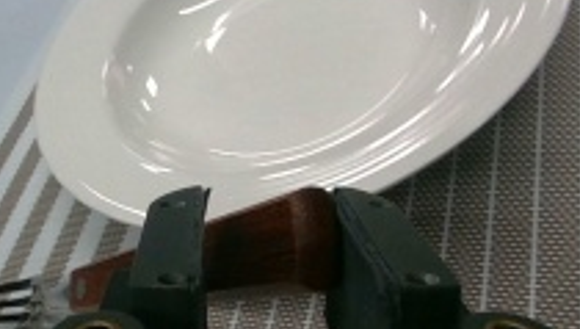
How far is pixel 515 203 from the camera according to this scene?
0.201 metres

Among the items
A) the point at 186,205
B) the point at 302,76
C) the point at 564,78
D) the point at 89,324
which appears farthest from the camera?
the point at 302,76

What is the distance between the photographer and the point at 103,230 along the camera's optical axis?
242mm

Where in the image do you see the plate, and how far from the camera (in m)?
(299, 37), 0.268 m

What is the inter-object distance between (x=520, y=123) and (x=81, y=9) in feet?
0.666

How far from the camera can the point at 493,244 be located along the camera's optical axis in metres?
0.194

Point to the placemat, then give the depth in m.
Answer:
(578, 233), 0.189 m

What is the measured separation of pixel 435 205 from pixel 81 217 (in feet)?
0.475

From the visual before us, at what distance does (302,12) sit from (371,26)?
0.035 meters

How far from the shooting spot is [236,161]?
0.233 m

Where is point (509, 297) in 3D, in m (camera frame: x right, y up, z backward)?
(0.064, -0.039, -0.183)

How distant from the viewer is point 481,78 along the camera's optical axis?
0.620 feet

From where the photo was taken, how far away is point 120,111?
252 millimetres

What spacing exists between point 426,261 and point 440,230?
0.125m

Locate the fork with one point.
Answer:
(103, 272)

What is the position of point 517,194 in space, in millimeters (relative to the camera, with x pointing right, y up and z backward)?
(73, -10, -202)

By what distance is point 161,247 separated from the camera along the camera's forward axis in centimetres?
8.5

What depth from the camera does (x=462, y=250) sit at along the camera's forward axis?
19.5 centimetres

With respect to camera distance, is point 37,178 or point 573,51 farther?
point 37,178

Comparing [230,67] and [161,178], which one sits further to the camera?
[230,67]
